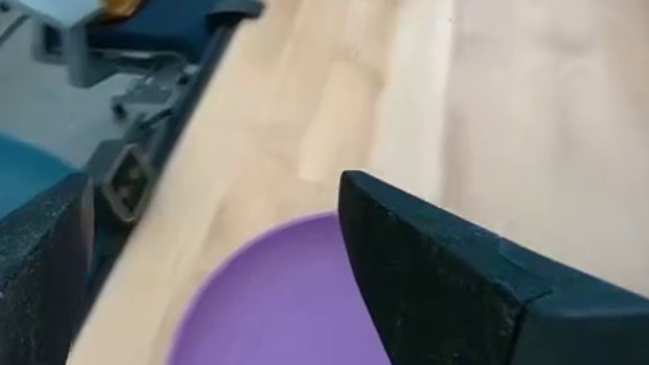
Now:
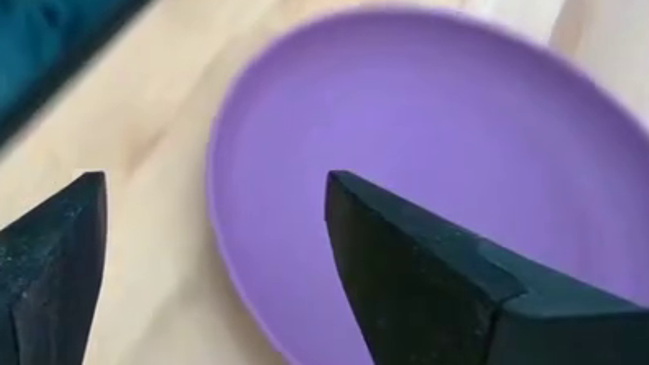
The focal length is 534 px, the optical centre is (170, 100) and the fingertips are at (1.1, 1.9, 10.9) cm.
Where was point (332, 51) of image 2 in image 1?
[255, 278]
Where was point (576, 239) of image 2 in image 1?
out of view
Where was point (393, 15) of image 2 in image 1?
[297, 228]
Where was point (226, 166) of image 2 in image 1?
out of view
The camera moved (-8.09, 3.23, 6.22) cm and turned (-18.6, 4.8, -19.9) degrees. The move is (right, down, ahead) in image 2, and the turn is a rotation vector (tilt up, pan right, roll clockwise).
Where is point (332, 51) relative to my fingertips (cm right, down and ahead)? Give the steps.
Match in image 1: (255, 278)
Lens distortion: small
Without the rotation = (255, 278) rotated by (18.6, -4.8, 19.9) degrees = (174, 111)
Shift in x = 174 - 332 = -158 px
Pixels from centre = 174 - 170 = 4 px
Depth = (focal length × move right - pixels from centre × move ahead) / shift = (534 × (-8.09) - 4 × 6.22) / (-158) = (-4320.06 - 24.88) / (-158) = -4344.94 / (-158) = 27.5 cm
Right of the camera = (x - centre x) × depth / focal length = (332 - 170) × 27.5 / 534 = 8.3 cm
Down from the camera = (y - centre y) × depth / focal length = (51 - 100) × 27.5 / 534 = -2.5 cm
Offset = (right, down, depth) - fingertips = (8.3, -2.5, 27.5) - (1.1, 1.9, 10.9) = (7.2, -4.4, 16.6) cm
Would closing now pinch that exact spot? no
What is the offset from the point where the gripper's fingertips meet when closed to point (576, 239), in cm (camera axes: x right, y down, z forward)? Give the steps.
Match in image 1: out of view, so can't triangulate
Estimated depth ≈ 22.5 cm
Right of the camera ≈ 17.3 cm
Down from the camera ≈ 5.9 cm
Offset = (right, down, depth) - fingertips = (17.3, 5.9, 22.5) - (1.1, 1.9, 10.9) = (16.2, 4.0, 11.6) cm
Would closing now pinch that exact spot? no
